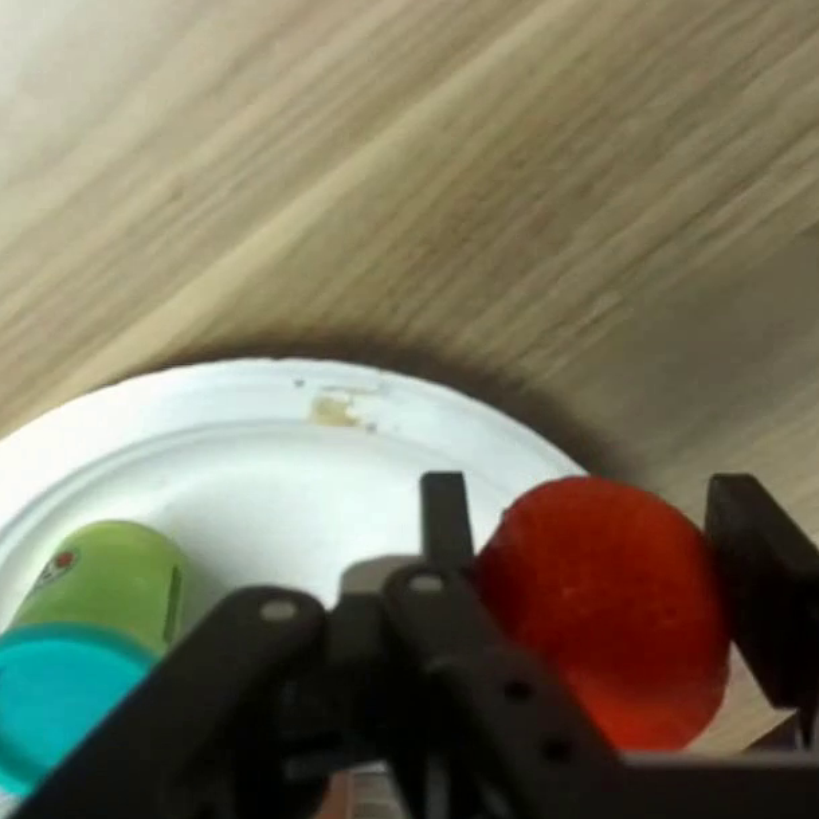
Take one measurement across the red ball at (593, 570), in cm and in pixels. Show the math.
Real size: about 4.2 cm
Edge pixels: (522, 497), (720, 703)
Size in the image = sqrt((720 - 522)^2 + (703 - 497)^2) = 286 px
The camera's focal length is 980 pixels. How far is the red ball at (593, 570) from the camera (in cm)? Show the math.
Distance from the camera = focal length * real size / size in the image = 980 * 4.2 / 286 = 14.4 cm
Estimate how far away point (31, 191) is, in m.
0.226
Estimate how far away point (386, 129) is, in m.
0.221
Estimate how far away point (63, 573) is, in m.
0.236
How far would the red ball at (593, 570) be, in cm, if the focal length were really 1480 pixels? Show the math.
Distance from the camera = focal length * real size / size in the image = 1480 * 4.2 / 286 = 21.7 cm
